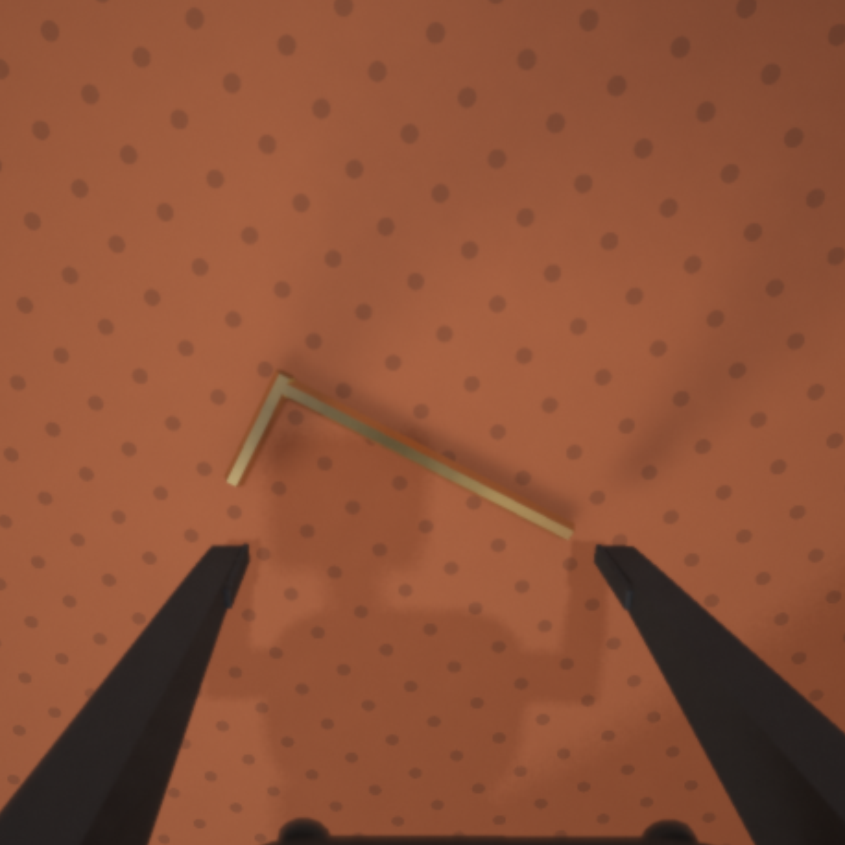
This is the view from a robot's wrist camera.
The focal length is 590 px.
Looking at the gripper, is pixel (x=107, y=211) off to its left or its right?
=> Left.
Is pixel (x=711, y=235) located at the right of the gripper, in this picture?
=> Yes.
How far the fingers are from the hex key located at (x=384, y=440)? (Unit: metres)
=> About 0.028 metres.
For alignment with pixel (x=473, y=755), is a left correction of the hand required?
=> No.
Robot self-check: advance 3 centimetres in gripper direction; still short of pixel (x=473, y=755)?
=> No.
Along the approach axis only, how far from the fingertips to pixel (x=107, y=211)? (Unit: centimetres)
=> About 2.0 centimetres.
